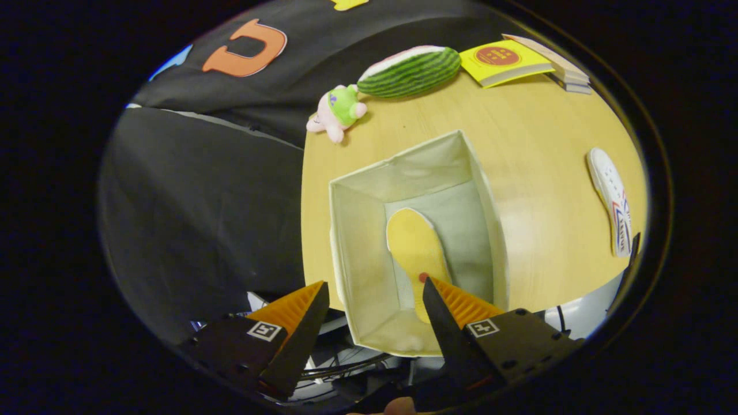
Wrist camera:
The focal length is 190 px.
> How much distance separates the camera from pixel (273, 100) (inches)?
Approx. 21.0 in.
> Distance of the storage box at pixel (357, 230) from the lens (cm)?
Approx. 28.1 cm.
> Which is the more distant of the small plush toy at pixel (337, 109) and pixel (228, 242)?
Pixel (228, 242).
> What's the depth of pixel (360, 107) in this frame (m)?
Approx. 0.429 m.
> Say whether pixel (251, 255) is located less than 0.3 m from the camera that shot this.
No.
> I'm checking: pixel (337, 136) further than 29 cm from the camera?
Yes.
